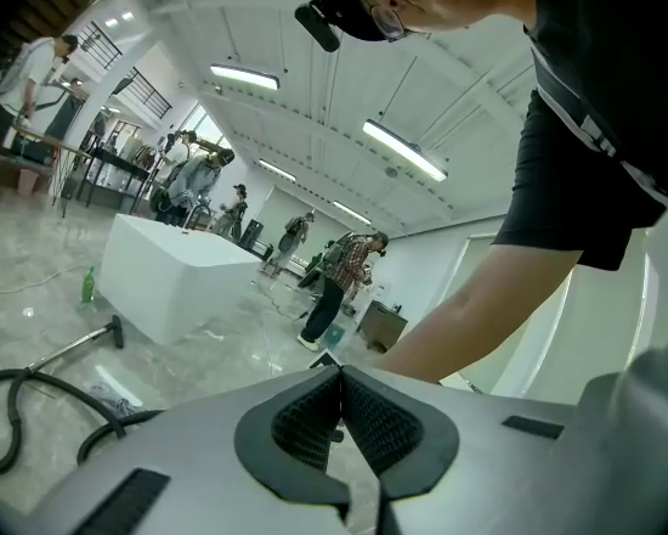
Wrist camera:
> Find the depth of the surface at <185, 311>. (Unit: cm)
98.8 centimetres.
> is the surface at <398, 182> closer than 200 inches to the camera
Yes.
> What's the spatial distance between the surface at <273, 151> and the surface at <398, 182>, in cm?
362.6 centimetres.
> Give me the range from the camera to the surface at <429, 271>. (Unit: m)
3.349 metres.
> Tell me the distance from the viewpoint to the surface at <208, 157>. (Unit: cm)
165.7 centimetres.
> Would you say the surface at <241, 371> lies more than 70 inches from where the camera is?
No.
